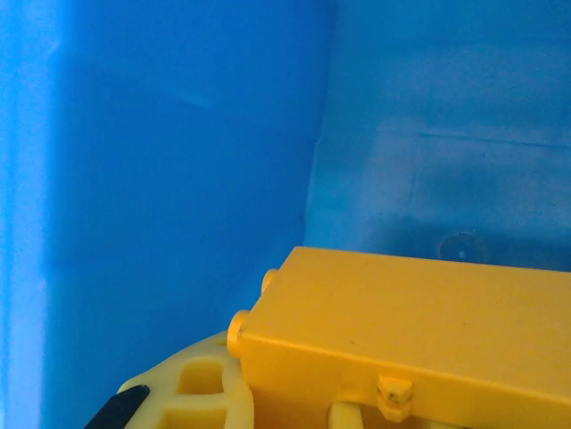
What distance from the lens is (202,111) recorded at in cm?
9.6

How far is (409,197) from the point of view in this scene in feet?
0.452

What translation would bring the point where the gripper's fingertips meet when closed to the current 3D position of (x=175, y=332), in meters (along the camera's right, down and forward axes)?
(-0.035, 0.000, 0.013)

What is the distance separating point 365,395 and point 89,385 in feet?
0.222

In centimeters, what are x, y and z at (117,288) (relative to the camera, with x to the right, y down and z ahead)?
(-4.2, 1.8, 8.6)

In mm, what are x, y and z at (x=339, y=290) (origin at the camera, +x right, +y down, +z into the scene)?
(11, 15, 71)

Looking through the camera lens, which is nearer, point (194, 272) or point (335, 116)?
point (194, 272)

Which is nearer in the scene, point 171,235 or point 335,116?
point 171,235

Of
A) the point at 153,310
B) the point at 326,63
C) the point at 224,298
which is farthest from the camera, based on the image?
the point at 326,63

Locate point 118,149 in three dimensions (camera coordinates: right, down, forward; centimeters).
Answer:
(-3.7, -1.4, 7.6)

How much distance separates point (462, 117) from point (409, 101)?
0.068ft

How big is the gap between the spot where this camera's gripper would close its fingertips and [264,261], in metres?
0.051

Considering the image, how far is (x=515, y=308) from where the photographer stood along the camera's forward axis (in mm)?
63

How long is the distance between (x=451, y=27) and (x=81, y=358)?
158 mm

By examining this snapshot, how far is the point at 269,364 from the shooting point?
6.1cm

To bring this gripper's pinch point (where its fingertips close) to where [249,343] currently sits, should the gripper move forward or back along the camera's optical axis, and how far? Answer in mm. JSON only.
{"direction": "back", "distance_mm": 32}

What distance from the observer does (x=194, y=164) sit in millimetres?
99

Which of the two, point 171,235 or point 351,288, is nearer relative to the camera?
point 351,288

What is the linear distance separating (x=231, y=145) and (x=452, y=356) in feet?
0.273

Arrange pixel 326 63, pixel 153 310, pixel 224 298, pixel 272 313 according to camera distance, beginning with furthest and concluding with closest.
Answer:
1. pixel 326 63
2. pixel 224 298
3. pixel 153 310
4. pixel 272 313

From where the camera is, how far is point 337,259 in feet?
0.266

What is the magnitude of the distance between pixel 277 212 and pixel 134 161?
70 millimetres

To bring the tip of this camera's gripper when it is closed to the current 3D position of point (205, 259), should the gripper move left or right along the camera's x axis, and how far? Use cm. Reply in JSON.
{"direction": "left", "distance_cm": 2.7}

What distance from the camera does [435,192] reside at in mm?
134

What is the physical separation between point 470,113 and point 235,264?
103mm

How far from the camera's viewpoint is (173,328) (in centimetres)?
10.6

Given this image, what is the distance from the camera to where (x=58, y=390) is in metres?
0.077
